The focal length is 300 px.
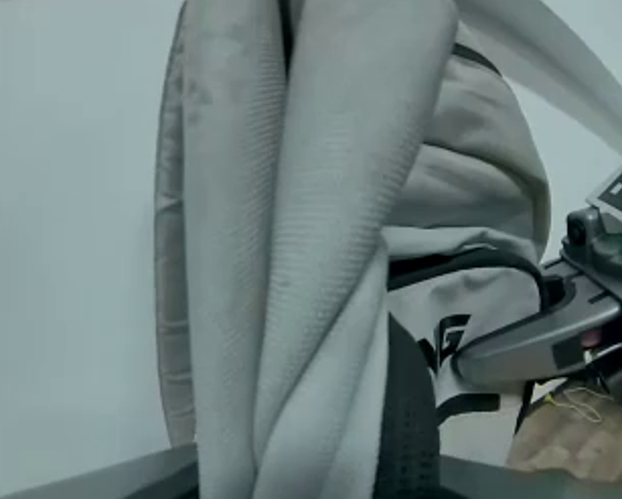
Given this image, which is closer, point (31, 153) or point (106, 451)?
point (31, 153)

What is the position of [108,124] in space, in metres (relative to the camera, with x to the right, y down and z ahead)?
(-0.295, -0.195, 0.389)

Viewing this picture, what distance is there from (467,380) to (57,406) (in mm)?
624

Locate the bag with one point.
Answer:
(311, 175)

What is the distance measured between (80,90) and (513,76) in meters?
1.001

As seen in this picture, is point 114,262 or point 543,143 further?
point 543,143

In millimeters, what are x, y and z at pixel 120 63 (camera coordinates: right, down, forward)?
(-277, -289, 381)

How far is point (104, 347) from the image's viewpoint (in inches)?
16.81

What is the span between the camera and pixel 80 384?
411 millimetres

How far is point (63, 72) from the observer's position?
1.134 feet

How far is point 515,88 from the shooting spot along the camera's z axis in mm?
742

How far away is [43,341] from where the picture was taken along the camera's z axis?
38.3 centimetres

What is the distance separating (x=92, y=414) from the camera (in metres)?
0.420

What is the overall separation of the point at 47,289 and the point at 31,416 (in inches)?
10.28

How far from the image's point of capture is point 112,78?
37.9cm

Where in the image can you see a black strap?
(406,439)

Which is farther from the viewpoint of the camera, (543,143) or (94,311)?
(543,143)

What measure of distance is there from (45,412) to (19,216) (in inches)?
13.97

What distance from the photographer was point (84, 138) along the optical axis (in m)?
0.377
